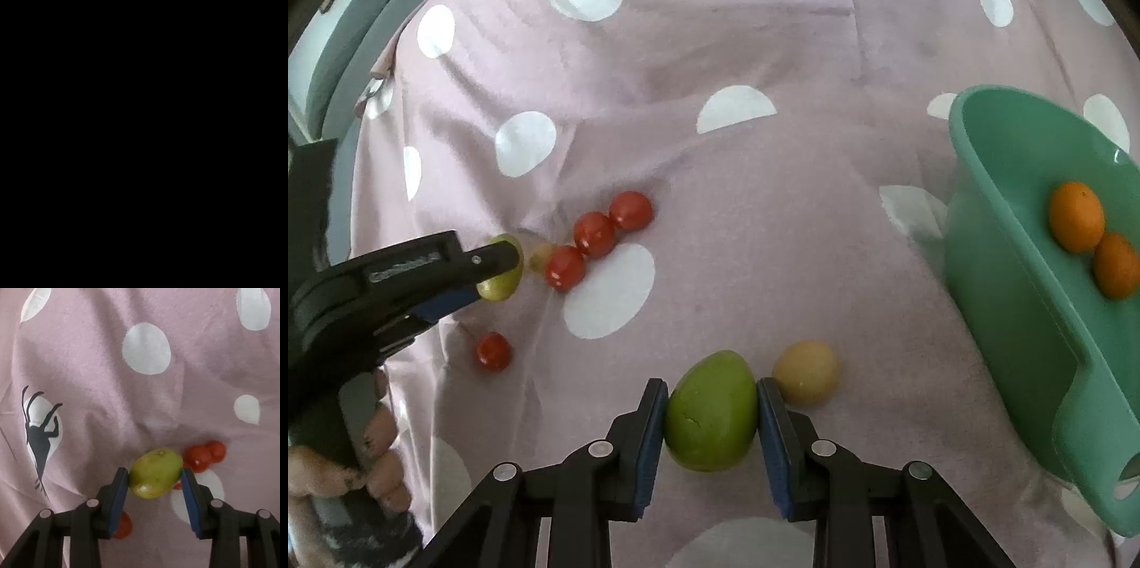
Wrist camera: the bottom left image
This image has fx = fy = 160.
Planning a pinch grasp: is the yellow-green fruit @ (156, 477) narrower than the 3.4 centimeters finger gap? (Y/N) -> N
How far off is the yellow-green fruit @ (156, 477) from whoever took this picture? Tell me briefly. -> Looks like 11.2 centimeters.
